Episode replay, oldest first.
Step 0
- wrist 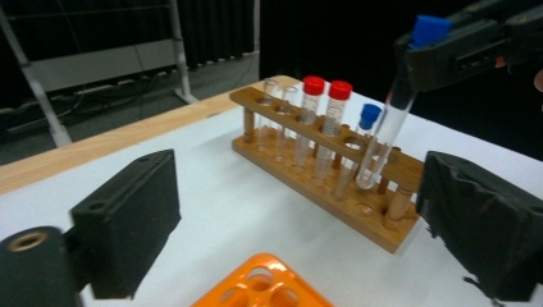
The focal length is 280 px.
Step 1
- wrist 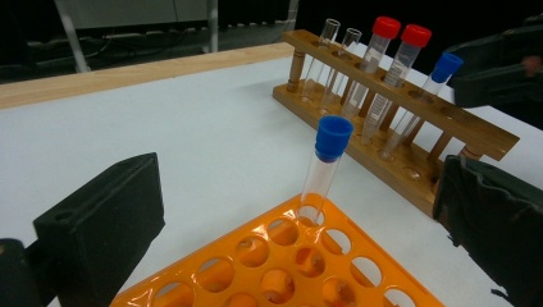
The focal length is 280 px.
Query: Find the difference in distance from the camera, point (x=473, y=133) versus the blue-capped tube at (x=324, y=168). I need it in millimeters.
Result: 64 mm
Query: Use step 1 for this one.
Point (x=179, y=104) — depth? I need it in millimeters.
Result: 332 mm
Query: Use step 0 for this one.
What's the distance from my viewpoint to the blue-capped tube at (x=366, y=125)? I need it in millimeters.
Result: 247 mm
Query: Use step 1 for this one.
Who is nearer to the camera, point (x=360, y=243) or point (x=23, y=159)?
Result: point (x=360, y=243)
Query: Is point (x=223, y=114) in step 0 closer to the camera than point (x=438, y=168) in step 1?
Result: no
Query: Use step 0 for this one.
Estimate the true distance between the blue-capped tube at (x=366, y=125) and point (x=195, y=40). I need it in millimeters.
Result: 2275 mm
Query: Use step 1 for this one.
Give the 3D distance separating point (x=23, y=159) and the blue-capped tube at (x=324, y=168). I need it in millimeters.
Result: 262 mm
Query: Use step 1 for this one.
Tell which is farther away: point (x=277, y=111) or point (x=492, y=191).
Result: point (x=277, y=111)
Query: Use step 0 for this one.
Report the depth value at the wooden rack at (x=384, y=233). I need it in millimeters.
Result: 266 mm
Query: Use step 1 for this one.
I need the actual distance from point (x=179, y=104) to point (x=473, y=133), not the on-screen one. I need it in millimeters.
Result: 292 mm
